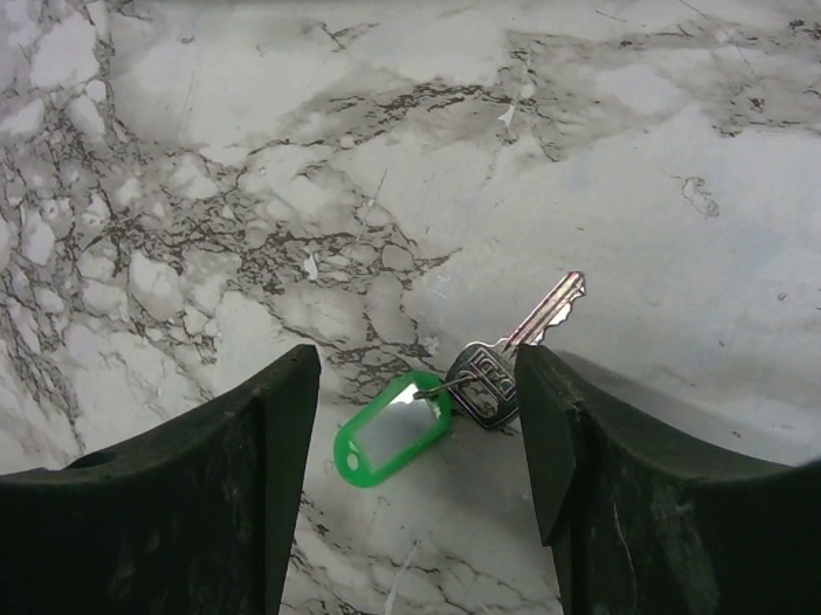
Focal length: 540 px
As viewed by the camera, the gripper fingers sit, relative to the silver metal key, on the left.
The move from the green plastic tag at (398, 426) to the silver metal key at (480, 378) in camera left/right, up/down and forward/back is 1.0 inches to the right, 0.6 inches up and 0.2 inches back.
